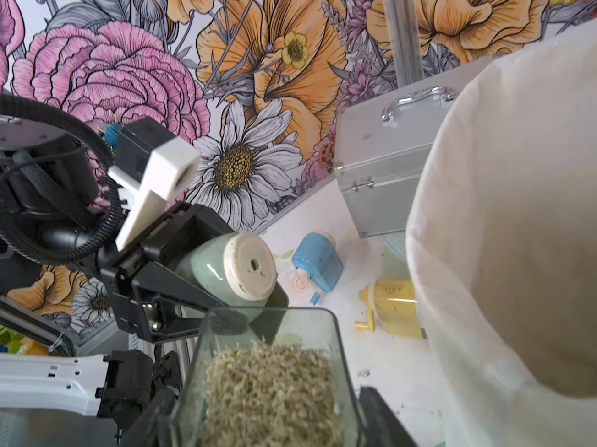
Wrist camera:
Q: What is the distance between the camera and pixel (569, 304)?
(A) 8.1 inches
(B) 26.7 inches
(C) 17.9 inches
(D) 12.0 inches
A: D
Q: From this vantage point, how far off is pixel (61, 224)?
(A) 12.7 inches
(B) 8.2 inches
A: B
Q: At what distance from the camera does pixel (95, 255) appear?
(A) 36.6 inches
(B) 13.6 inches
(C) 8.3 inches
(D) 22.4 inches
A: C
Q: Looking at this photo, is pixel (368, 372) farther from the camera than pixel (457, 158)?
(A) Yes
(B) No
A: A
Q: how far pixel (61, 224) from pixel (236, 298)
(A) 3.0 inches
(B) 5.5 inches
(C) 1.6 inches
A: B
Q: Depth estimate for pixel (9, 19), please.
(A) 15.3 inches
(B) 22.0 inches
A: A
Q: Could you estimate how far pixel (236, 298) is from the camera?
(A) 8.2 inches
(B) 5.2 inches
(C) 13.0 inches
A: A
